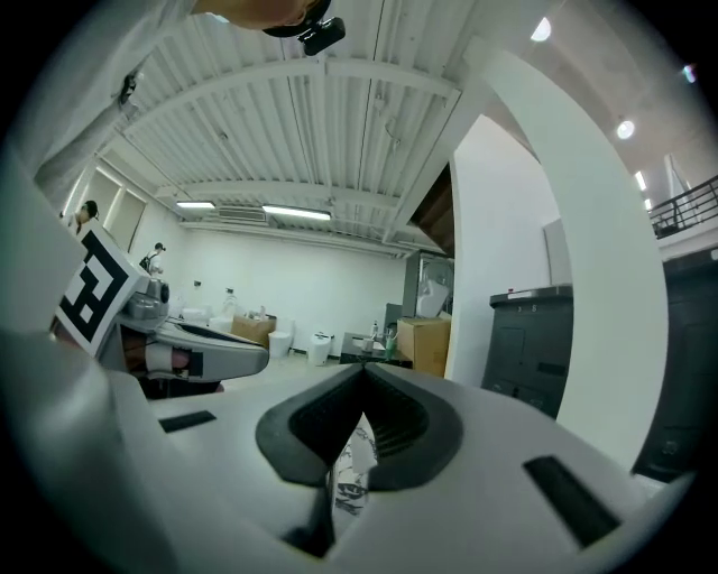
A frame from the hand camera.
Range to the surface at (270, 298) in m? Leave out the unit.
3.52
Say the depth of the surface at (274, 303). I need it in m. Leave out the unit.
3.51
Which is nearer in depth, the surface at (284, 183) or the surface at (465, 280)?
surface at (465, 280)
